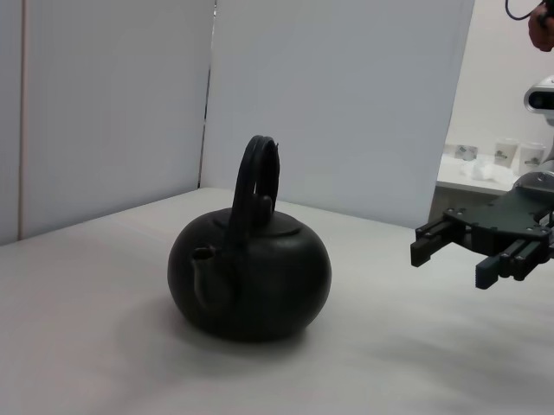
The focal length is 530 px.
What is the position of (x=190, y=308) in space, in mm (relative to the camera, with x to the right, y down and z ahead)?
(-60, 74, 392)

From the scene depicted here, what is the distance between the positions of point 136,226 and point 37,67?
216mm

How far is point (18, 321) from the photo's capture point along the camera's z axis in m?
0.40

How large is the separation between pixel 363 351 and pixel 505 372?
0.361 ft

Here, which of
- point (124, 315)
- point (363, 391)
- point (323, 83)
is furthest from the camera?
point (323, 83)

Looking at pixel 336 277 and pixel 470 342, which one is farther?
pixel 336 277

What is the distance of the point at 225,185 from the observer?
0.92m

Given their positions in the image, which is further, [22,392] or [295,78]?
[295,78]

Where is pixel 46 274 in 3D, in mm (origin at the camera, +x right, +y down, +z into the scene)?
(-206, 60, 487)

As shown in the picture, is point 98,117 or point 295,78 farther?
point 295,78

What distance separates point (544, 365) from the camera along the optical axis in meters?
0.43

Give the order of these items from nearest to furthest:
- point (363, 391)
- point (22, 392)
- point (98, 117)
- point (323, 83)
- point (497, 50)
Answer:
point (22, 392), point (363, 391), point (98, 117), point (323, 83), point (497, 50)

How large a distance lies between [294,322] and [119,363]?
0.12 meters

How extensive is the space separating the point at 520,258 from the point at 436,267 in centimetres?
29.5

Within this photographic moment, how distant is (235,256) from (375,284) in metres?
0.24

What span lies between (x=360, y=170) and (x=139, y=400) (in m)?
0.59

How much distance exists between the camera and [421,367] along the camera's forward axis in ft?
1.32

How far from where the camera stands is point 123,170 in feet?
2.33

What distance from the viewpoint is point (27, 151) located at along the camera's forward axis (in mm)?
549

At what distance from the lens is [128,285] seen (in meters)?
0.48

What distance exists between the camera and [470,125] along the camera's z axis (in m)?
2.14

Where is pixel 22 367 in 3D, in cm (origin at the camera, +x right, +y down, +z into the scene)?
(-15.8, 10.1, 34.0)

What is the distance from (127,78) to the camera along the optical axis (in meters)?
0.68
